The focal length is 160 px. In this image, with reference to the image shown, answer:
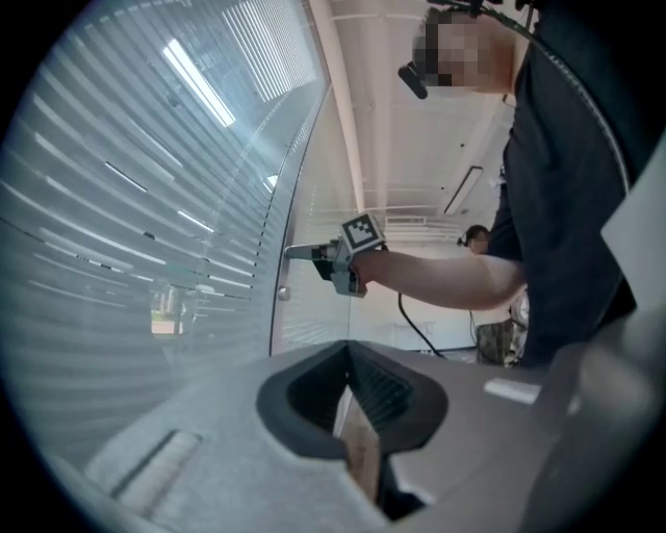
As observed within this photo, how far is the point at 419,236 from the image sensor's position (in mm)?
3328

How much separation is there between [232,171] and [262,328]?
0.292 meters

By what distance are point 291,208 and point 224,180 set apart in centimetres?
18.9

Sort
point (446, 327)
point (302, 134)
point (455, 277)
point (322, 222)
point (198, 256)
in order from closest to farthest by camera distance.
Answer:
point (198, 256) → point (455, 277) → point (302, 134) → point (322, 222) → point (446, 327)

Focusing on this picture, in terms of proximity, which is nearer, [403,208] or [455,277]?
[455,277]

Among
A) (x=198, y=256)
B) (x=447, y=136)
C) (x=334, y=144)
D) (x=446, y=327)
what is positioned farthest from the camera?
(x=446, y=327)

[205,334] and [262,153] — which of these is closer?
[205,334]

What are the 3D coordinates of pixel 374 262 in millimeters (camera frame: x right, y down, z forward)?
(73, -2, 294)

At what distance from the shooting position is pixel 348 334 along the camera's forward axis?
1221 mm

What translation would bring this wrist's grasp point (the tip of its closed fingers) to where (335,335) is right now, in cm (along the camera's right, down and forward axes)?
(-0.9, 34.1, 71.0)

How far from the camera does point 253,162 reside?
25.5 centimetres

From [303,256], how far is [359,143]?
2755 millimetres

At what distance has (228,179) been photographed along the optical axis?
20.8 cm

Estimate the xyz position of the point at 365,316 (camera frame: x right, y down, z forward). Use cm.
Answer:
(58.6, 103.5, 295.1)

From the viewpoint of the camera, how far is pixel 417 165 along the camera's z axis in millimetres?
2360

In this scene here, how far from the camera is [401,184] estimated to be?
9.335 feet

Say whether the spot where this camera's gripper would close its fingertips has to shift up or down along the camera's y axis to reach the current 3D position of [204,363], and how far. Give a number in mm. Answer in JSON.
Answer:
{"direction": "down", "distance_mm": 88}

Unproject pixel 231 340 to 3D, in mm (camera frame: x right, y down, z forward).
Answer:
(-170, 125, 214)

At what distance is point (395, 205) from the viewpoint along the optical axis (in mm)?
3407

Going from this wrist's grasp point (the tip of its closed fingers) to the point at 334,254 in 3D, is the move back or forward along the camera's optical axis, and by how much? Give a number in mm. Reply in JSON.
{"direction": "forward", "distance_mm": 184}

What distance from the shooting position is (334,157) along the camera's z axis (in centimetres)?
84.9

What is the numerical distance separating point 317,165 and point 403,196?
316.1 centimetres

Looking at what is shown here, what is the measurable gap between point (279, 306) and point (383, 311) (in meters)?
2.938

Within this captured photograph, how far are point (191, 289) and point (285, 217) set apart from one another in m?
0.263

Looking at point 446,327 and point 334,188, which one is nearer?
point 334,188

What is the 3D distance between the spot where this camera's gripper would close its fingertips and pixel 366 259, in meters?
0.201

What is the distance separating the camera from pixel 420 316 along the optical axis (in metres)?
2.953
